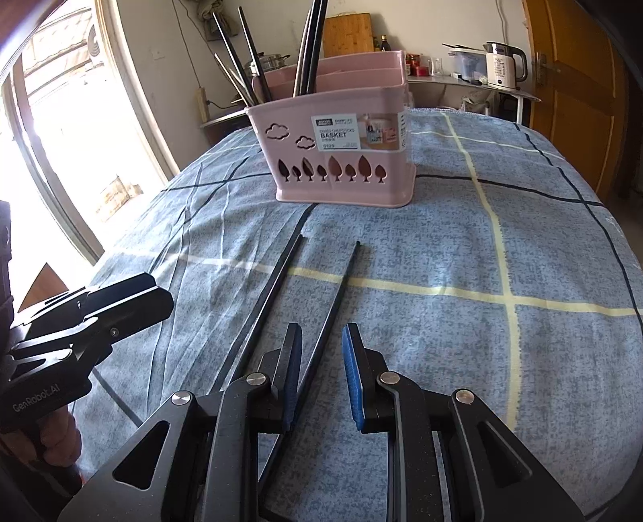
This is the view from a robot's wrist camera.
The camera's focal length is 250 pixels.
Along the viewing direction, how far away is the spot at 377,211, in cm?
21.0 cm or so.

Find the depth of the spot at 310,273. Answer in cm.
It's roughly 17.9 cm from the lens.

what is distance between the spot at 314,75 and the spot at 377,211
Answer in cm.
Just about 12.8 cm.

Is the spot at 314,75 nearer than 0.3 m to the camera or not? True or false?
true

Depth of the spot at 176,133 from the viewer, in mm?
Roughly 1074 mm from the viewpoint.

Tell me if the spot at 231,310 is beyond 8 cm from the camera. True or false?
true

